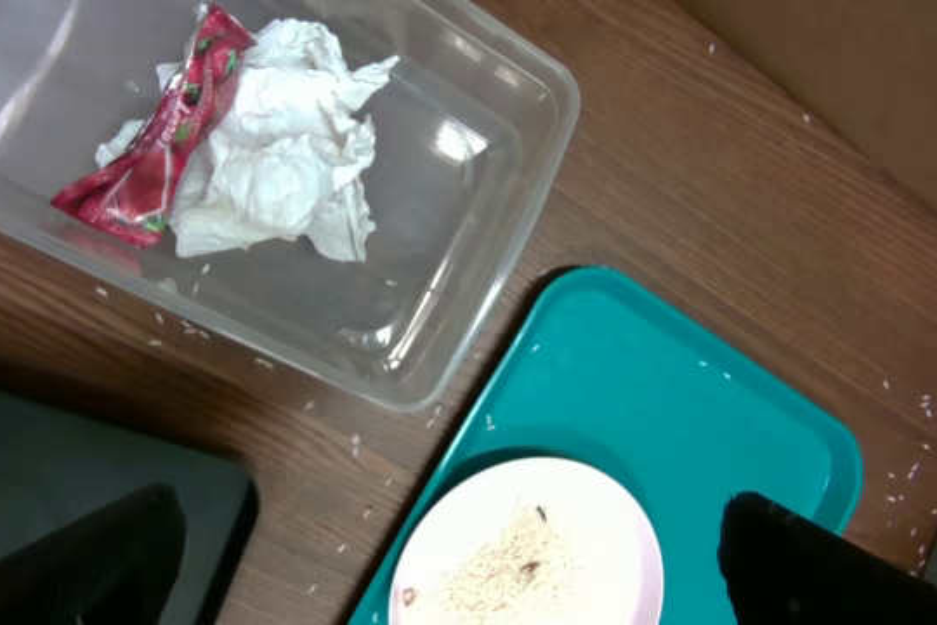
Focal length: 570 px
Would lifting the red wrapper straight up in the picture leave it on the left side of the image?
yes
Suppose the red wrapper gets bumped rightward in the photo. Does that move it toward the centre?
yes
